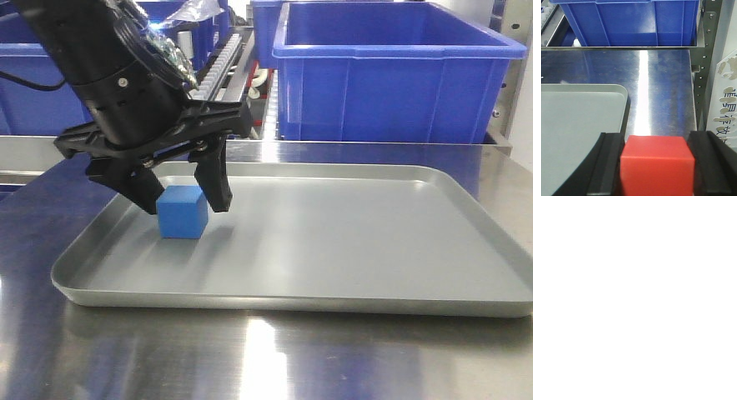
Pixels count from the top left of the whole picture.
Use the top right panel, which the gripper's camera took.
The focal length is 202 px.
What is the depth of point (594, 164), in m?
0.085
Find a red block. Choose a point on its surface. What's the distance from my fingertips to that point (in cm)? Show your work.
Where the fingertips would meet: at (656, 140), depth ≈ 12.0 cm
Red block: at (656, 164), depth ≈ 8.5 cm
Ahead = object depth - fingertip depth = 8.5 - 12.0 = -3.5 cm
Right of the fingertips ≈ 0.0 cm
Down from the fingertips ≈ 0.1 cm
Straight-line distance = √(ahead² + right² + down²) = √((-3.5)² + 0.0² + 0.1²) = 3.5 cm
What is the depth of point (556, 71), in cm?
47.8
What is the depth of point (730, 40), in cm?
77.6
